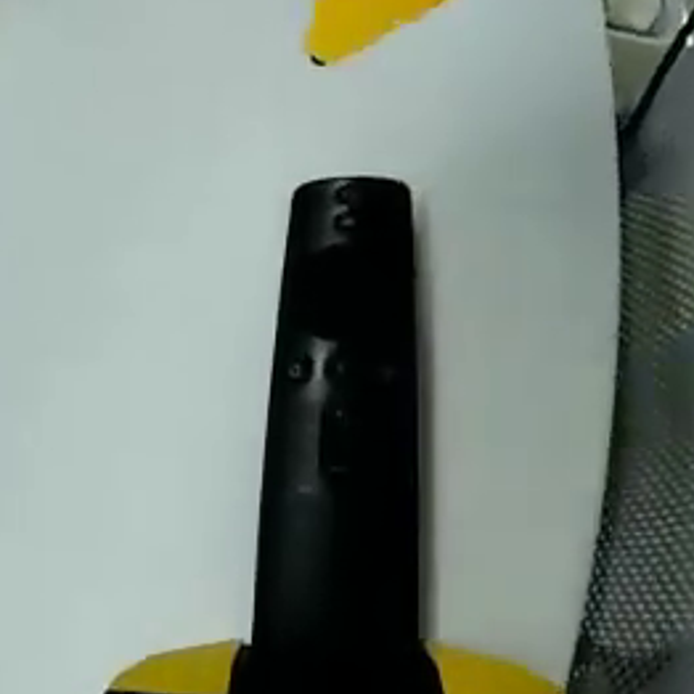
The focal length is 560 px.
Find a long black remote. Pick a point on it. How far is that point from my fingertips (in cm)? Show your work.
Where the fingertips would meet: at (333, 584), depth ≈ 12.4 cm
Long black remote: at (335, 631), depth ≈ 10.4 cm
Ahead = object depth − fingertip depth = 10.4 − 12.4 = -2.0 cm
Right of the fingertips ≈ 0.1 cm
Down from the fingertips ≈ 0.2 cm
Straight-line distance = √(ahead² + right² + down²) = √((-2.0)² + 0.1² + 0.2²) = 2.0 cm
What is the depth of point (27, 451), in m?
0.15
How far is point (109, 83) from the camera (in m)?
0.22
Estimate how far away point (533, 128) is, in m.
0.19
